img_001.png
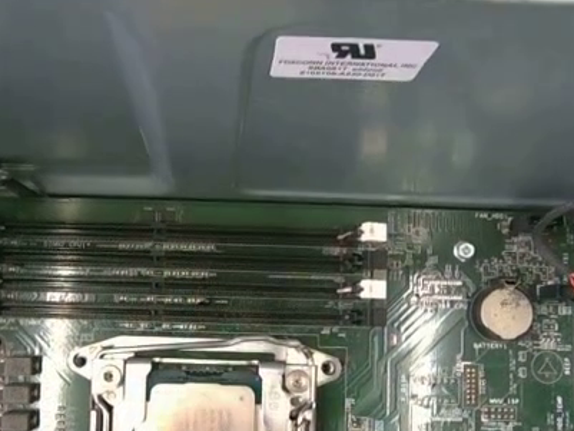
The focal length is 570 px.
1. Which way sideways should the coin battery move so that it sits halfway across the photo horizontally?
left
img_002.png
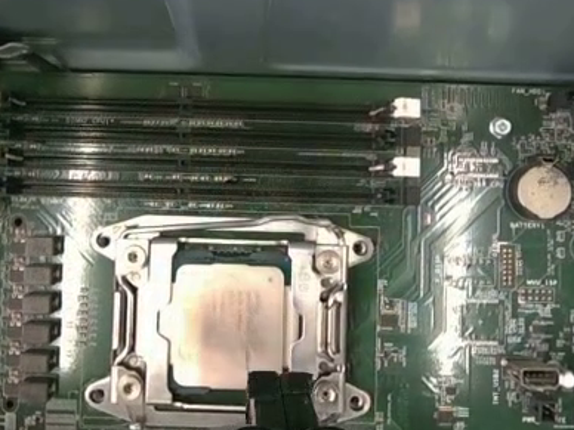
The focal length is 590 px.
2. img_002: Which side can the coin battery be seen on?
right
